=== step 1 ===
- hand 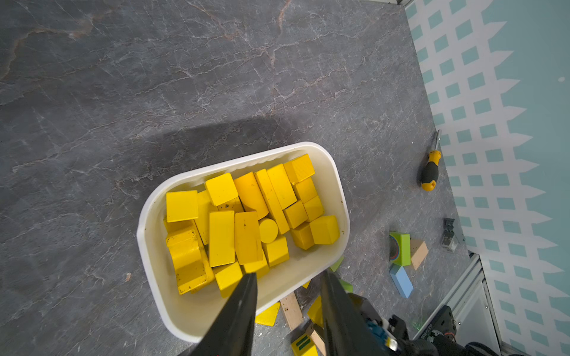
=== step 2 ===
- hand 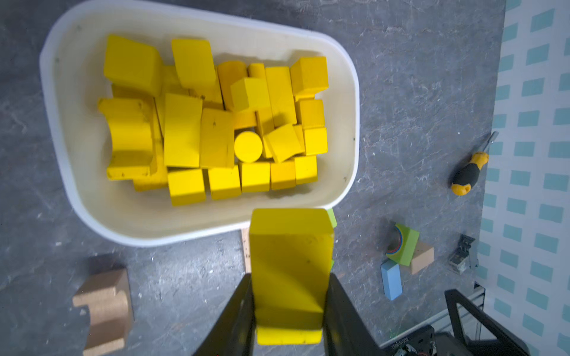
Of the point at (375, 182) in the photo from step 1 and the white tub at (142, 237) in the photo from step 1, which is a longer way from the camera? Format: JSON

{"answer": "point at (375, 182) in the photo from step 1"}

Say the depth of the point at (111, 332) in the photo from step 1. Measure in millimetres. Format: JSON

{"answer_mm": 214}

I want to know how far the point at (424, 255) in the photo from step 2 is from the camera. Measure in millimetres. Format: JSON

{"answer_mm": 351}

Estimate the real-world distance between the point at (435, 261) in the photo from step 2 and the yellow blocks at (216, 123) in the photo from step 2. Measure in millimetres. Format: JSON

{"answer_mm": 496}

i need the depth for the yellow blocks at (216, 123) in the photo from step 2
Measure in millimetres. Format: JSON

{"answer_mm": 188}

